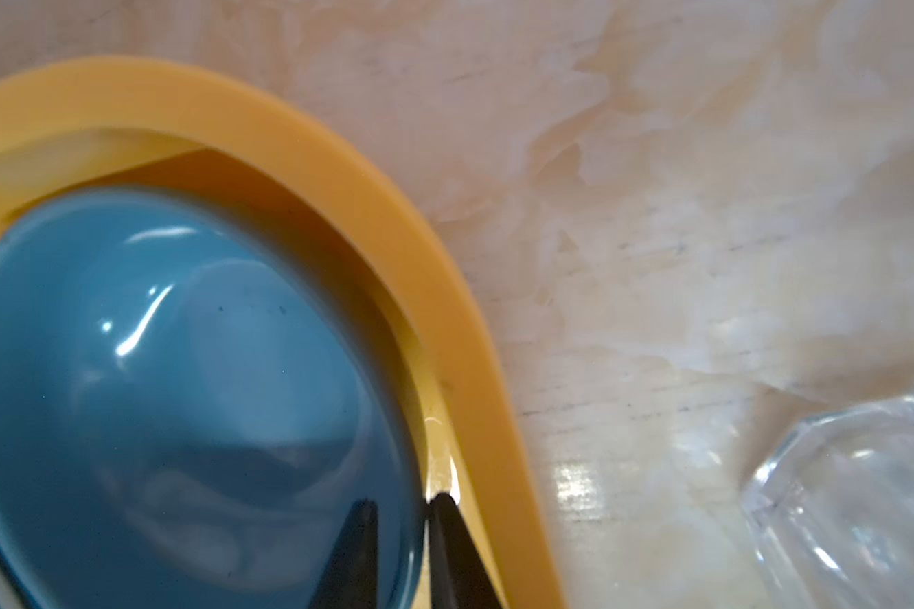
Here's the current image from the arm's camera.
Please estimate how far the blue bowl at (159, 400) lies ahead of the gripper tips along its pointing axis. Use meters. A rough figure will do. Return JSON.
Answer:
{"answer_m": 0.04}
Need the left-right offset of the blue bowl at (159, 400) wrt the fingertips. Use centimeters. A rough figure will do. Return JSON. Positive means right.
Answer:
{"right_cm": -7}
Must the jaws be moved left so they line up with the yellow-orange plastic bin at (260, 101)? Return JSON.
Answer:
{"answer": true}
